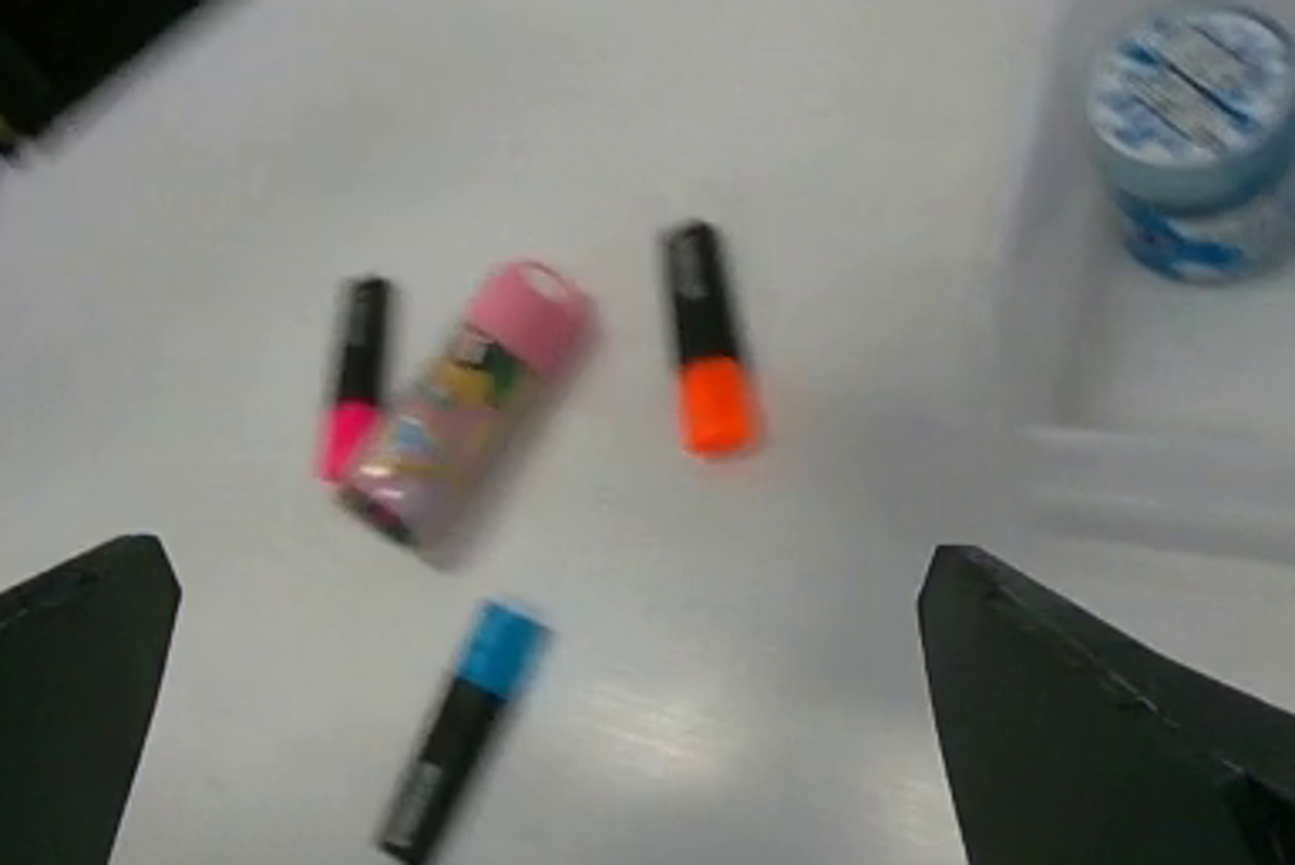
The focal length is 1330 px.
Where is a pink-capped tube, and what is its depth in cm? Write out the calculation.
Pixel: (519, 334)
Edge pixels: (374, 528), (562, 277)
Span in pixels = √((562 − 374)² + (528 − 277)²) = 314 px
Actual span ≈ 13.1 cm
Depth = focal length × actual span ÷ span in pixels = 1330 × 13.1 ÷ 314 = 55.5 cm
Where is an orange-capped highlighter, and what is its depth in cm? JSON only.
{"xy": [708, 334], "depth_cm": 52.7}
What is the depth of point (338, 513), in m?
0.604
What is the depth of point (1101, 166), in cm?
42.6
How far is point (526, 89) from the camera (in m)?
0.658
